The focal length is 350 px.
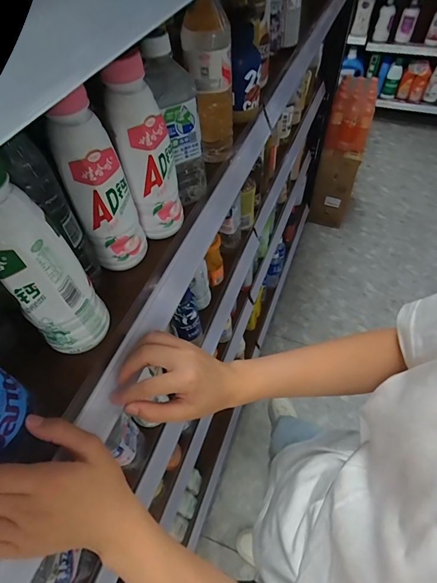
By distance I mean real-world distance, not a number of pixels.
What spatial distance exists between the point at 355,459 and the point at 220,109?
46.5 centimetres

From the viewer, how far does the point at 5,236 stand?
236 millimetres

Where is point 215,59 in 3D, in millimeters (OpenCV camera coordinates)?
(-3, -285, 425)

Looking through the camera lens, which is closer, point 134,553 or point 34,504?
point 34,504

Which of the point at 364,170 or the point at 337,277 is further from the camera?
the point at 364,170

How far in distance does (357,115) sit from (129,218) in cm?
161.9

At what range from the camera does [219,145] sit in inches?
21.19

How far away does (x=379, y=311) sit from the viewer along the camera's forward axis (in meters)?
1.692

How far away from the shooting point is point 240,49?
53.7 cm

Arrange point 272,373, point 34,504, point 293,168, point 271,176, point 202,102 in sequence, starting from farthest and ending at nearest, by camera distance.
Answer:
point 293,168, point 271,176, point 202,102, point 272,373, point 34,504

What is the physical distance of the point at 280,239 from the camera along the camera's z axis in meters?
1.464

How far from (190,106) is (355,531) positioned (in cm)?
43.0

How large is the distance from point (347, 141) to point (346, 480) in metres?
1.725

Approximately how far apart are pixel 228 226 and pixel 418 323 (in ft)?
1.614

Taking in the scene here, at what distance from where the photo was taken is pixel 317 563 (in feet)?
0.934

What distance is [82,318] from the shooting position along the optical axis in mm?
319

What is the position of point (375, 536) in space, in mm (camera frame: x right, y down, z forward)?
(111, 173, 244)

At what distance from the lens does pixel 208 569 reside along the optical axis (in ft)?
0.982

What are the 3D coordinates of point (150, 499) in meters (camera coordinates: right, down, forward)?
(-0.143, 0.439, 0.729)

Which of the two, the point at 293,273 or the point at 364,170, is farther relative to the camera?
the point at 364,170

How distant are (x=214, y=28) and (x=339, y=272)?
1.619 meters

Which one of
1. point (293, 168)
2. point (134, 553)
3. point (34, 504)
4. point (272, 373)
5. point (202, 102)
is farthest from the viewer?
point (293, 168)

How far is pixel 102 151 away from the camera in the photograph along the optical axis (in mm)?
310
